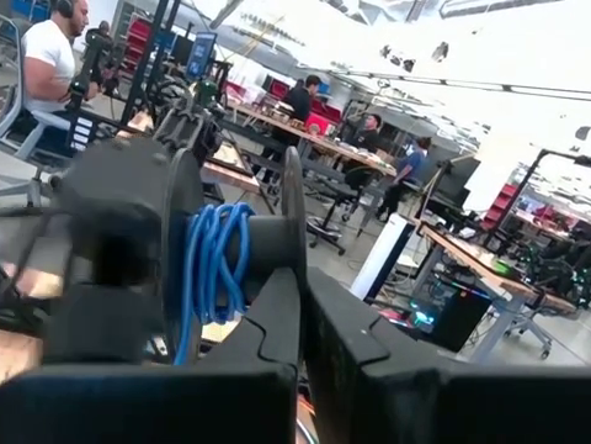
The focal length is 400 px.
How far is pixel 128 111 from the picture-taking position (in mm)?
2148

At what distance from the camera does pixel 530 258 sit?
3366 millimetres

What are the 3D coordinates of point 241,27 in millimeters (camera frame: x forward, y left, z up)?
(5224, 726, 2604)

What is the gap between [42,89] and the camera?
1.998 m

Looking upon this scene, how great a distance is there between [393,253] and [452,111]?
10.828ft

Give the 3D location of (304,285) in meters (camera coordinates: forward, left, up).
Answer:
(0.091, -0.002, -0.014)

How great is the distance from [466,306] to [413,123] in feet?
9.197

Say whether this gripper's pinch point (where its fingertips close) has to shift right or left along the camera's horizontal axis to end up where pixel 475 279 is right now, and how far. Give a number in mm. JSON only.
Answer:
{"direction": "right", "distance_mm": 1486}

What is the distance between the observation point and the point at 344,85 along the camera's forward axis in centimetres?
543.6

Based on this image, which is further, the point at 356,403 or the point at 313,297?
the point at 313,297

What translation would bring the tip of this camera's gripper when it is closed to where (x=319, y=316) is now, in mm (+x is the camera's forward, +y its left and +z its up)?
(-30, -4, -1)

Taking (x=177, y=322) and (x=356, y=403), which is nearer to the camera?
(x=356, y=403)

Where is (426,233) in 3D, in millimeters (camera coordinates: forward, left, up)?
(3586, -1137, -102)

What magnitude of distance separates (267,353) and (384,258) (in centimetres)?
259.9

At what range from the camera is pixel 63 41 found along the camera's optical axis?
81.53 inches

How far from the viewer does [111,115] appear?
2.083 m

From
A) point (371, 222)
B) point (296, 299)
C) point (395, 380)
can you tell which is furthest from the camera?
point (371, 222)

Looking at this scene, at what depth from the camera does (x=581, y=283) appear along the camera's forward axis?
327.6 centimetres

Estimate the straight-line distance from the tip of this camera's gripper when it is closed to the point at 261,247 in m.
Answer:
0.016

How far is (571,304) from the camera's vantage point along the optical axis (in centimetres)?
320.6

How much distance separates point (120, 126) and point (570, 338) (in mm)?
5186

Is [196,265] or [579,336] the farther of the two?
[579,336]

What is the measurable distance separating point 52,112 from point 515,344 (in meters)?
4.320

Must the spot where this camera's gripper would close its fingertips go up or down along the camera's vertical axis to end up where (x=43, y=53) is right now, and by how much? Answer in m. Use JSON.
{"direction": "up", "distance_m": 0.914}

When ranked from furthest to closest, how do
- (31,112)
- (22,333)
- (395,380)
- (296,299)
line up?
(31,112), (22,333), (296,299), (395,380)

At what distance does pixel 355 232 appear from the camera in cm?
511.6

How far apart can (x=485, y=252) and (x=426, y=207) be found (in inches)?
26.28
